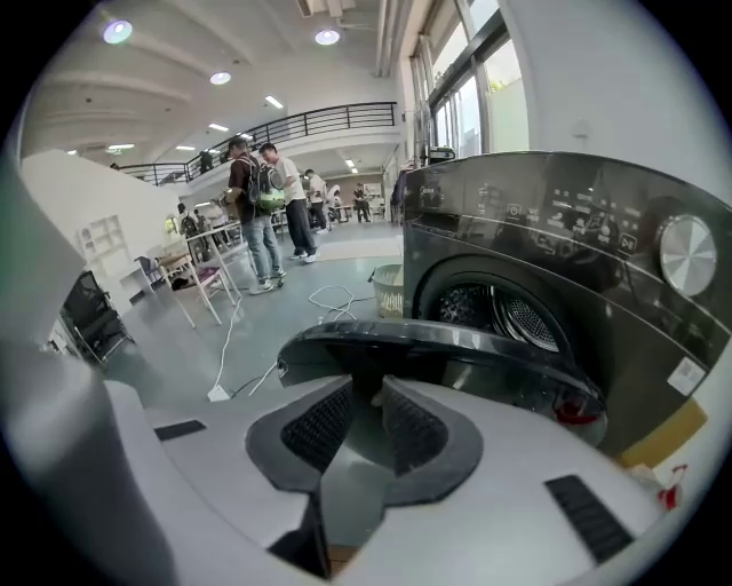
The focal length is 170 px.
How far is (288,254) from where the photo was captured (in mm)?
2937

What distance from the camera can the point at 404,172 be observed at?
10.518ft

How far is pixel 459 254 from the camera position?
0.29 metres

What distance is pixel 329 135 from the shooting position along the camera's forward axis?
3923 millimetres

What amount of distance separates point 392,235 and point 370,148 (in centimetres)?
354.4

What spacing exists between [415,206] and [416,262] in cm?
14.0

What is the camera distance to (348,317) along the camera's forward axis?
4.187ft

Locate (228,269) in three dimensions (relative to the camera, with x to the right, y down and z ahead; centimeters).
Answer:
(-252.9, -37.3, 255.7)

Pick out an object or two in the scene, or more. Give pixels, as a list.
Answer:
- perforated drum [503,315]
- silver knob [685,255]

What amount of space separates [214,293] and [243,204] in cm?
125.8

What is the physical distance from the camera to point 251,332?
1151 mm

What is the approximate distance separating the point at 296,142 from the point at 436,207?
236.59 inches

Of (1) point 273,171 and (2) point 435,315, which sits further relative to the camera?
(1) point 273,171

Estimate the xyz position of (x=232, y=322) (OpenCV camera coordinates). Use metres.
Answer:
(-1.206, 0.280, 1.269)

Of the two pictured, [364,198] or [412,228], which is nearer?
[412,228]

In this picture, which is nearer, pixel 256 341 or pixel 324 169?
pixel 256 341

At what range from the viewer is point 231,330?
3.850 feet

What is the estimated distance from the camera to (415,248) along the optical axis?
42.5 centimetres
